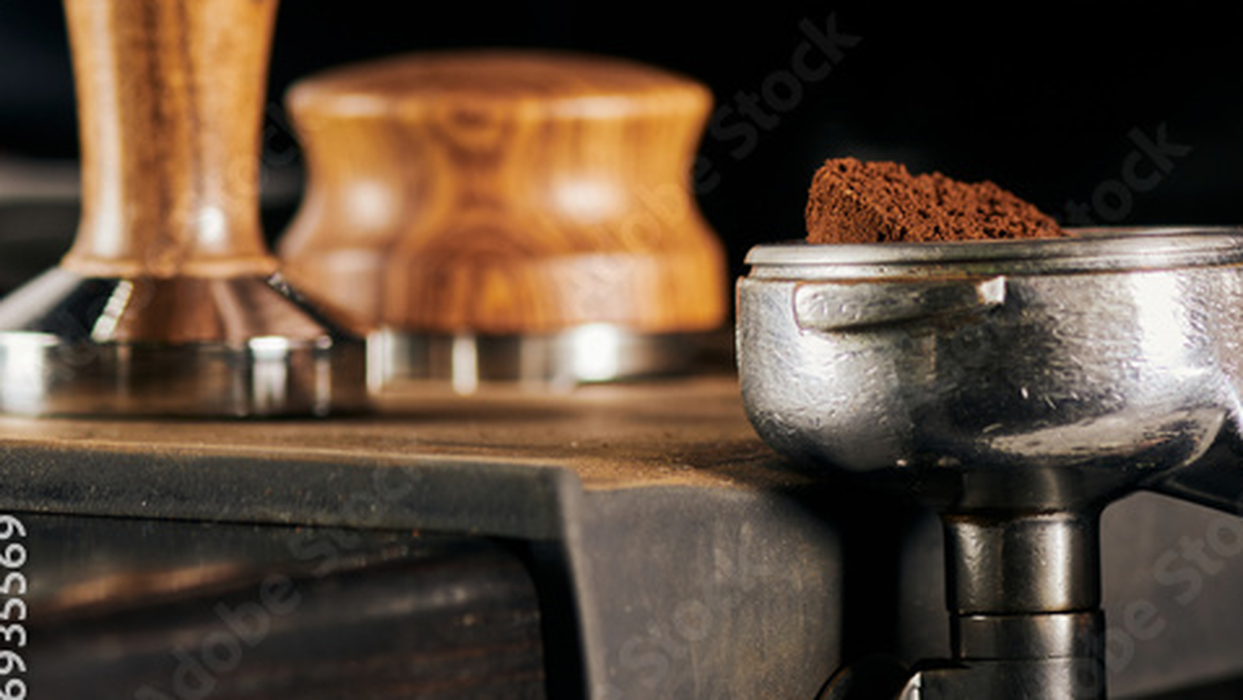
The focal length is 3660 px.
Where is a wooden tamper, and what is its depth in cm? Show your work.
Location: (505, 217)
Edge pixels: (308, 180), (724, 258)
Size in pixels = sqrt((724 - 308)**2 + (258 - 180)**2) = 423 px
Physical size ~ 6.2 cm
Distance from the camera = focal length * physical size / size in pixels = 3660 * 6.2 / 423 = 53.6 cm
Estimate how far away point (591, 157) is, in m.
0.543
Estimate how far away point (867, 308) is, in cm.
39.5
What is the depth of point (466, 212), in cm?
53.5
